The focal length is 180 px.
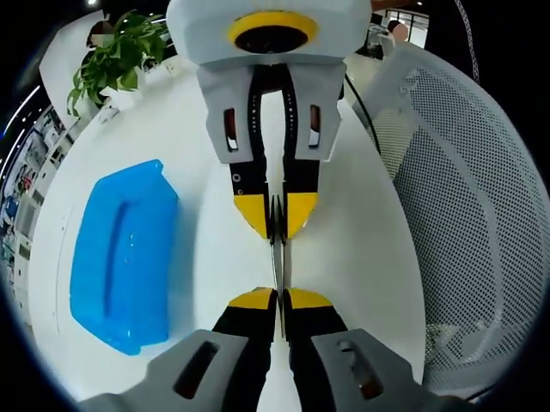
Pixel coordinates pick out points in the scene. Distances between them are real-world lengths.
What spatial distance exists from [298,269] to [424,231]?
0.542ft

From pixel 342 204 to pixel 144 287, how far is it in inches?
7.30

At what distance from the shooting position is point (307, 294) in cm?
9.7

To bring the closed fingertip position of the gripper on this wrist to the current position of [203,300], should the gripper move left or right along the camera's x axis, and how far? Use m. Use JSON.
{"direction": "left", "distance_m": 0.066}

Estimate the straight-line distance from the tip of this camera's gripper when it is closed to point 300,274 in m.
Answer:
0.024

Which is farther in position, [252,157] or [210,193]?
[210,193]

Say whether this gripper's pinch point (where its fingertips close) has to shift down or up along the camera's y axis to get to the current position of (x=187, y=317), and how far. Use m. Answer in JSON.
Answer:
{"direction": "down", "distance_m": 0.034}

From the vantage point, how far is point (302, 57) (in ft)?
0.214

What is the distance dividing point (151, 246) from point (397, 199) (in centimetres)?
23.8

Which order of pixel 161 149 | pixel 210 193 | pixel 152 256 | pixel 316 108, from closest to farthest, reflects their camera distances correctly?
pixel 316 108, pixel 152 256, pixel 210 193, pixel 161 149

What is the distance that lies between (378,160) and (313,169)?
133mm

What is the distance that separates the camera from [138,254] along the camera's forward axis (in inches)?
4.01

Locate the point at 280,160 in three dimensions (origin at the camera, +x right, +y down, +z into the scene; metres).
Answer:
(0.002, -0.051, 0.196)

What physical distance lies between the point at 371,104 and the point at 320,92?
222 mm

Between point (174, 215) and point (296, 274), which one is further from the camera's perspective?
point (174, 215)

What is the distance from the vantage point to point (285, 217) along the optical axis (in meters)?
0.129

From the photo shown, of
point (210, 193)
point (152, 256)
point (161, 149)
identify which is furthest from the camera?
point (161, 149)

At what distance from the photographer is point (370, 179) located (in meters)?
0.177

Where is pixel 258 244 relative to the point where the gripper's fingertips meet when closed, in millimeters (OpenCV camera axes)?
(-21, -27, 34)

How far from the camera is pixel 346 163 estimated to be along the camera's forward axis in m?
0.189

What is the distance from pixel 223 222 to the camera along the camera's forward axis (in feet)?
0.528

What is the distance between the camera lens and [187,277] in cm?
13.5

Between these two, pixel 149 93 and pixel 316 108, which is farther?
pixel 149 93

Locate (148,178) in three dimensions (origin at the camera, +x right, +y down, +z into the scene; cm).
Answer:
(-13.1, -2.8, 14.7)

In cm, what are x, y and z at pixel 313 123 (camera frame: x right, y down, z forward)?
(2.0, -4.9, 9.7)

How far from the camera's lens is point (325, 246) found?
0.145 metres

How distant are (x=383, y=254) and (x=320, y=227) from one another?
63 millimetres
